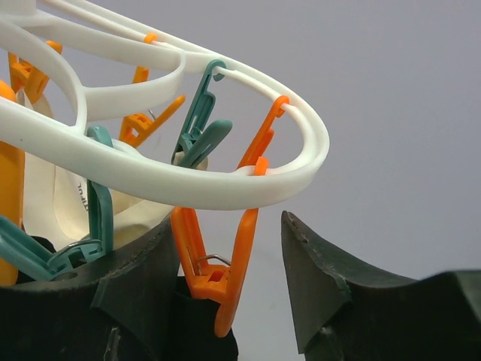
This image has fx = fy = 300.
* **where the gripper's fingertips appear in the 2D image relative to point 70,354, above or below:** above
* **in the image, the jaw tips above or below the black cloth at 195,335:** above
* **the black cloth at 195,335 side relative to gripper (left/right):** left
